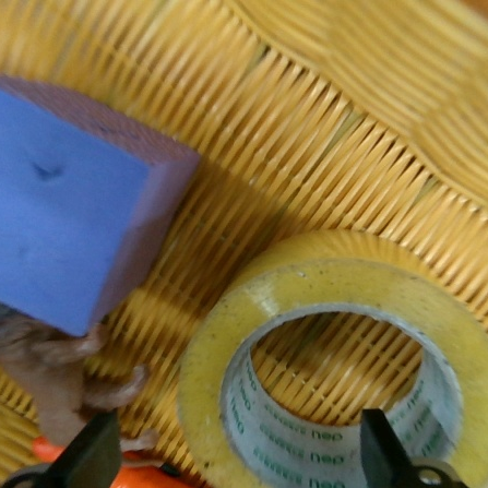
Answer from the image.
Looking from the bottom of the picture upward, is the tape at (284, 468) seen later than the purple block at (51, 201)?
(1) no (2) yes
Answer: (1)
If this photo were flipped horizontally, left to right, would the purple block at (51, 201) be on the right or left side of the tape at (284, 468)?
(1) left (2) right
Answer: (2)
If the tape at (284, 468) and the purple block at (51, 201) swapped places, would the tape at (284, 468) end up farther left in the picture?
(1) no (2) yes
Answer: (2)
